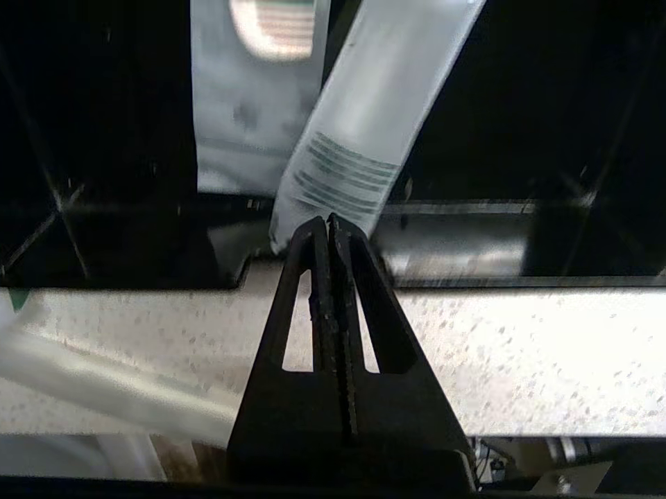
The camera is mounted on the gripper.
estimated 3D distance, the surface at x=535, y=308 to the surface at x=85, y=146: 19.1 centimetres
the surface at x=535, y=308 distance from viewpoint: 20.1 centimetres
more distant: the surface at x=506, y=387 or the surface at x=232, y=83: the surface at x=506, y=387
